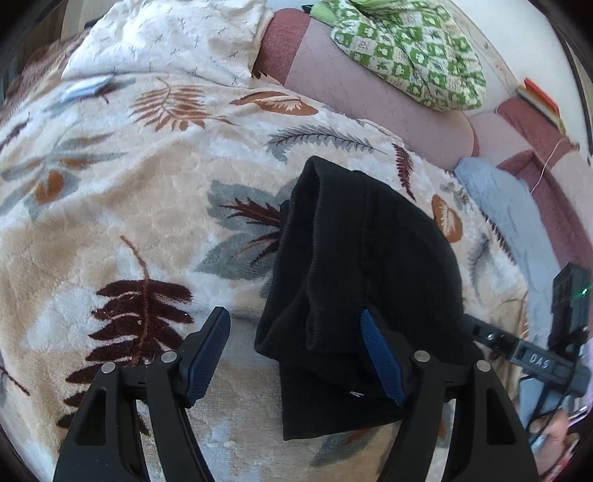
- Work out whether the leaf-patterned blanket at pixel (122, 208) or the point at (162, 107) is the more distant one.
1) the leaf-patterned blanket at pixel (122, 208) 2) the point at (162, 107)
- 2
- Depth to the point at (161, 303), please.
1) 11.3 cm 2) 3.7 cm 3) 19.8 cm 4) 6.4 cm
- 1
- How far is the point at (251, 255) from me, looking through this camera?
1) 29.4 cm 2) 15.9 cm 3) 100.9 cm 4) 54.5 cm
- 2
- 10 cm: is the point at (301, 164) farther than that from the camera?
1) No 2) Yes
- 2
- The point at (299, 115) or the point at (184, 176): which one is nearer the camera?
1) the point at (184, 176) 2) the point at (299, 115)
- 1
- Taking 5 cm as the threshold, is the point at (291, 410) beyond it from the camera?
1) Yes 2) No
- 1
- If I drew a straight line from the leaf-patterned blanket at pixel (122, 208) to the point at (299, 115), how long would it be?
1) 3.3 cm 2) 30.6 cm 3) 7.0 cm 4) 14.6 cm
- 2
